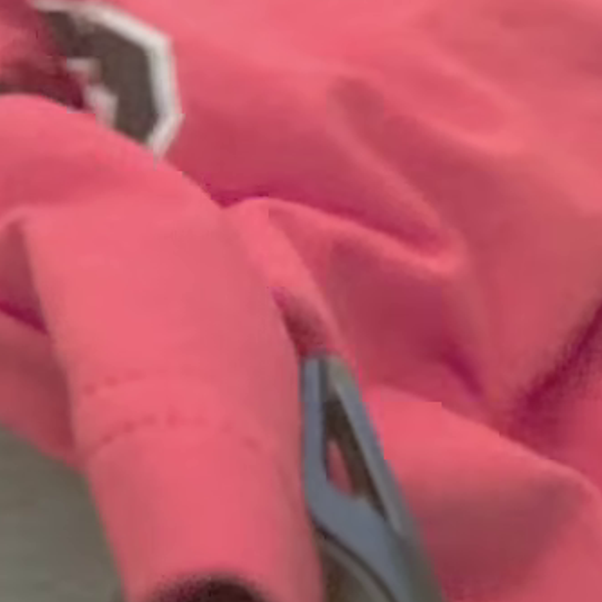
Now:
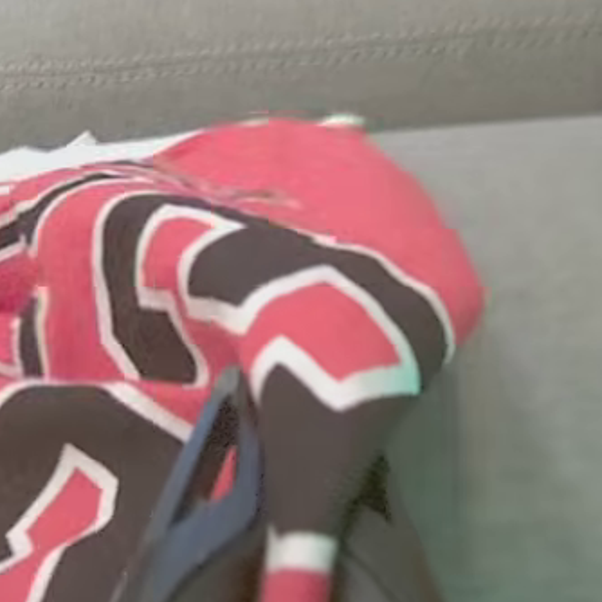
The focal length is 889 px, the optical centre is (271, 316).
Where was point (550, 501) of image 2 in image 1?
out of view
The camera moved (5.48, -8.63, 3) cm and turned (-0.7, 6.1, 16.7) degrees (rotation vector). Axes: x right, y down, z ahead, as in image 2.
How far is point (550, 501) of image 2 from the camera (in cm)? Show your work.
Same point in image 1: out of view, so can't triangulate
Depth by eye ≈ 16.8 cm
